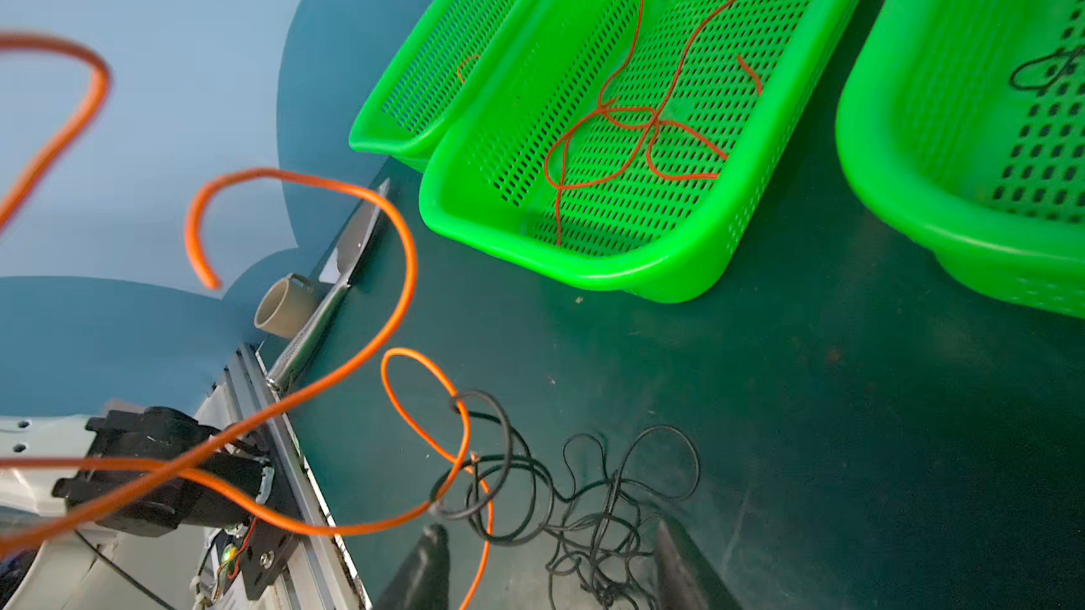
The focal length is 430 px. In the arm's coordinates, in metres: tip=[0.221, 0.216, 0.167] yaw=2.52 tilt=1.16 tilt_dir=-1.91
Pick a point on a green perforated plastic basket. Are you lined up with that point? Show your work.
Green perforated plastic basket: pixel (1002, 174)
Where the gripper would land if lowered vertically: (719, 596)
Offset right in the picture ≈ 0.177 m
Offset up in the picture ≈ 0.163 m
Picture right, in the arm's axes = (cos(yaw), sin(yaw)) = (cos(2.52), sin(2.52)) = (-0.813, 0.582)
Picture up, in the arm's axes = (-sin(yaw), cos(yaw)) = (-0.582, -0.813)
Move = offset right × picture right + offset up × picture up = 0.177 × (-0.813, 0.582) + 0.163 × (-0.582, -0.813) = (-0.239, -0.030) m
New position = tip + move = (0.221, 0.216) + (-0.239, -0.030) = (-0.018, 0.186) m
Length of the move = √((-0.239)² + (-0.030)²) = 0.241 m
Lined up (within 0.02 m)? 0.241 ≥ 0.02, so no
